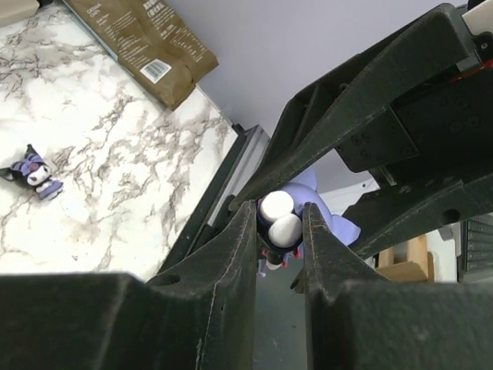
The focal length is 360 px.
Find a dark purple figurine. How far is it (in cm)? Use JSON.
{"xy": [30, 172], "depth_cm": 42.0}
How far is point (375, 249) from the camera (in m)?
0.172
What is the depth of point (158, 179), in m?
0.600
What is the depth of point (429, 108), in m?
0.170
